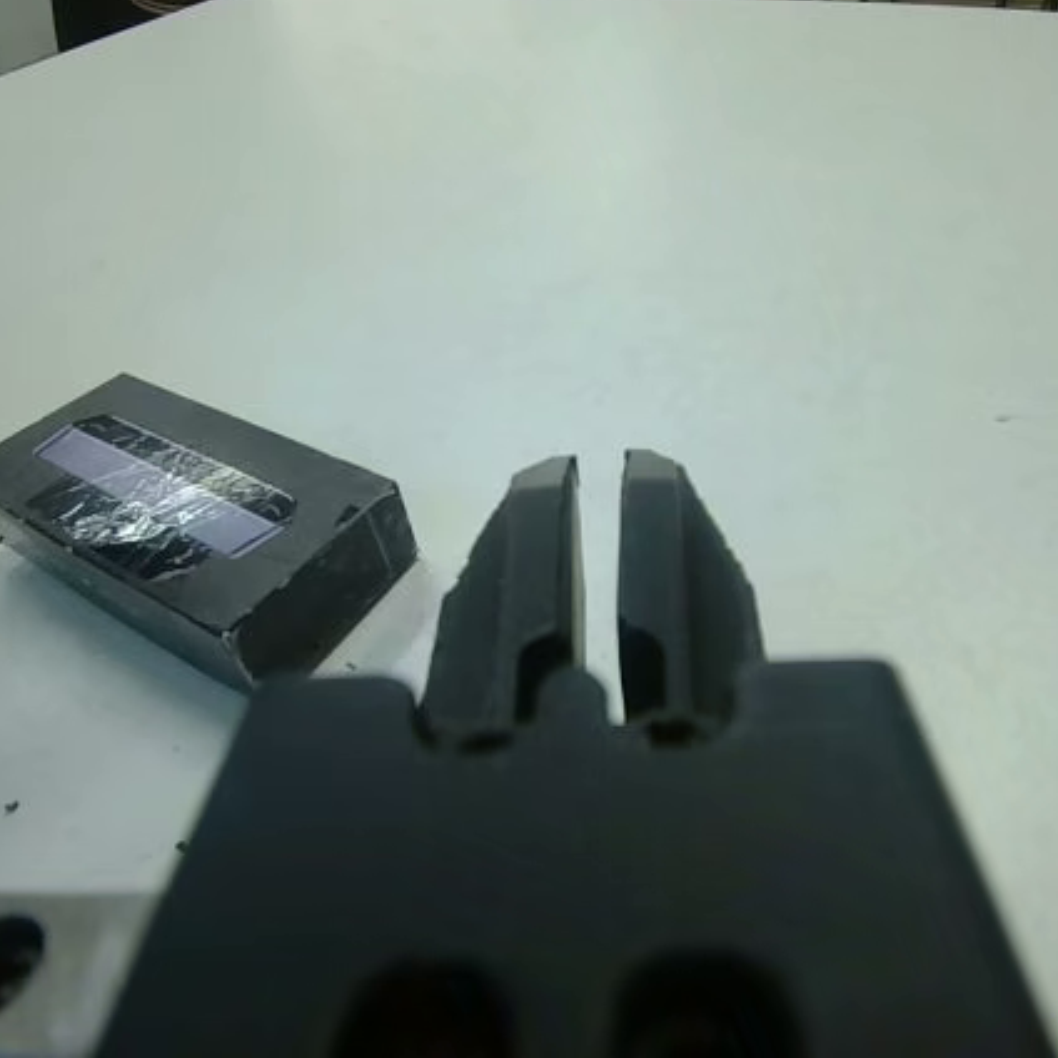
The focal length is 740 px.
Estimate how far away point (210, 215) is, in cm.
38.8
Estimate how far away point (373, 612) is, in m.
0.189
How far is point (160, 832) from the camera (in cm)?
15.4
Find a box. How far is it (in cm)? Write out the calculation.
Location: (230, 540)
Endpoints: (121, 616), (243, 422)
Size in the image = sqrt((243 - 121)^2 + (616 - 422)^2) = 229 px
True size ≈ 5.9 cm
Distance from the camera = focal length * true size / size in the image = 740 * 5.9 / 229 = 19.1 cm
